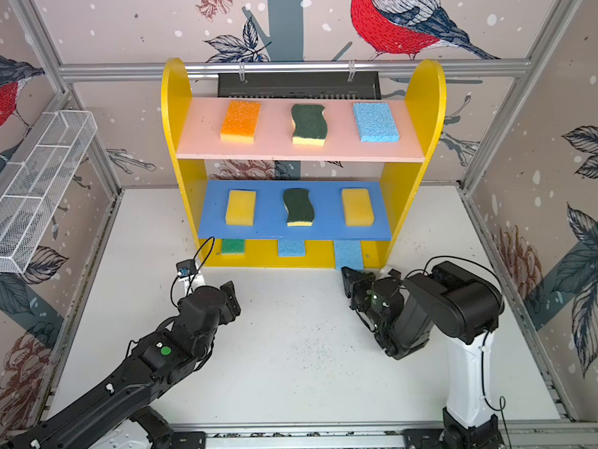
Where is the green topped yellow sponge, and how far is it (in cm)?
(230, 246), 104.0 cm
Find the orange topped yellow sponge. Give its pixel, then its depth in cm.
(241, 118), 76.8 cm
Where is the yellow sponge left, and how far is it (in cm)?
(240, 209), 95.3 cm
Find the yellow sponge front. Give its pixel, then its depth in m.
(359, 212), 0.950 m
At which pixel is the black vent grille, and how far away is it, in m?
(298, 86), 0.938 m
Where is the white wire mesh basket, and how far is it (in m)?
(11, 233), 0.721 m
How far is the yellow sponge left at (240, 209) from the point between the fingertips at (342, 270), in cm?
32.1
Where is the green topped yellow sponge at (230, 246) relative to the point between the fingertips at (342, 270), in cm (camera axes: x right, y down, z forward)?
-30.8, -6.1, 3.7
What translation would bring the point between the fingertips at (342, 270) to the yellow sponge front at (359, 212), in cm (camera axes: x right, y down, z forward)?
3.3, -15.7, -5.4
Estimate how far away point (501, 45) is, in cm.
91.5
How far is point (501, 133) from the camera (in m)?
1.09
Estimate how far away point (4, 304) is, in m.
0.78
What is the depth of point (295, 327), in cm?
92.6
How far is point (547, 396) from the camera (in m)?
0.82
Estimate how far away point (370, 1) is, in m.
0.86
